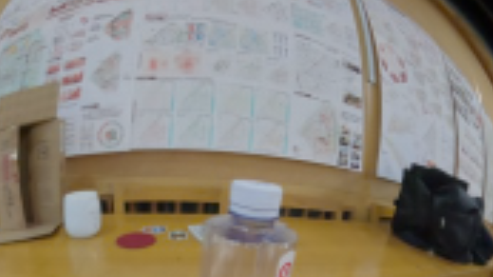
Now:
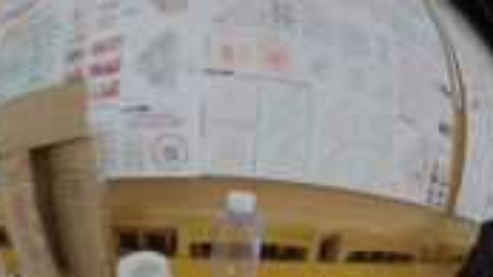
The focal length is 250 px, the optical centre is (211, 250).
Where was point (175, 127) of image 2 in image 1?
[115, 117]
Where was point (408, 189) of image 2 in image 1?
[314, 152]
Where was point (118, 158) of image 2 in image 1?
[75, 141]
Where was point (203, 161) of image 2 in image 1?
[134, 139]
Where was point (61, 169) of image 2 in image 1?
[37, 141]
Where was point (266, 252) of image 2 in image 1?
[188, 212]
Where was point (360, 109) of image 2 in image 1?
[256, 92]
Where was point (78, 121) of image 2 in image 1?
[52, 108]
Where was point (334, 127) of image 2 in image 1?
[233, 107]
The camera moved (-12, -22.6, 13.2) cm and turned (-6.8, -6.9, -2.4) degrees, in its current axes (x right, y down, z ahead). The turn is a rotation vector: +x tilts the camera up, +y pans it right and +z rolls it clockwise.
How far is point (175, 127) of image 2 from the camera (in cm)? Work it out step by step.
Match in image 1: (115, 117)
Lens distortion: too large to triangulate
Estimated depth ≈ 48.3 cm
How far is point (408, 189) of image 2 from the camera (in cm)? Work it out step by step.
Match in image 1: (314, 152)
Lens distortion: too large to triangulate
Estimated depth ≈ 53.3 cm
